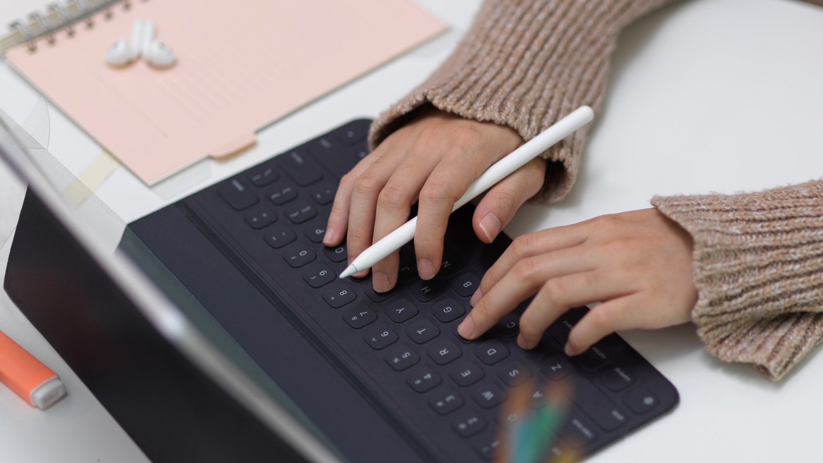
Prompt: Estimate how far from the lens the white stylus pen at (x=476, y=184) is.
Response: Approx. 58.6 centimetres.

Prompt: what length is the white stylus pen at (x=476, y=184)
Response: Approx. 15.5 centimetres.

